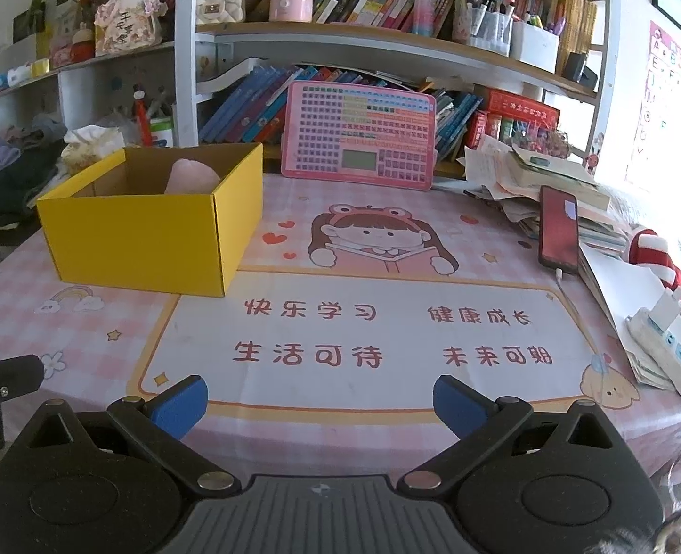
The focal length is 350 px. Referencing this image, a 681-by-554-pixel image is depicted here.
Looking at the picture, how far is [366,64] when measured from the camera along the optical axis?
2.626 ft

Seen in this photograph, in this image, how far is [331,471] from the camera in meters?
0.220

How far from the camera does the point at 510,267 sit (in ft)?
1.596

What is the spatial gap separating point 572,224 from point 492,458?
0.584 m

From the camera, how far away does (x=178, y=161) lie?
441 millimetres

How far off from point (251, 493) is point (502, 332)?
370mm

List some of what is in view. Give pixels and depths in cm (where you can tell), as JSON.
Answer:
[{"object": "power strip", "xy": [669, 349]}, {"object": "pink keyboard toy", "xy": [358, 134], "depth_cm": 68.4}, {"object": "phone", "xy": [558, 227], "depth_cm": 50.1}]

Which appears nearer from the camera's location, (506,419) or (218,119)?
(506,419)

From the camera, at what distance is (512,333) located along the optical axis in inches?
14.28

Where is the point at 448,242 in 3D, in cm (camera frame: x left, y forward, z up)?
(-16.7, 52.5, 5.4)

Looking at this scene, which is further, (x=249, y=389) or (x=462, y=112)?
(x=462, y=112)

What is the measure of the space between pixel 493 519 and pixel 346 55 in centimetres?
96.9

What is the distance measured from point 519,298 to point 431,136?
1.389 ft

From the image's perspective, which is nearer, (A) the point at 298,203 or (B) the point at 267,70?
(A) the point at 298,203

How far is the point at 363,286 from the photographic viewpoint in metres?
0.406

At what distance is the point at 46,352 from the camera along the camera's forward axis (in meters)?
0.259

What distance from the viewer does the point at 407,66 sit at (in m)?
0.792

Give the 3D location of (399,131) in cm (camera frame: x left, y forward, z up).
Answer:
(-12.6, 68.6, 30.4)
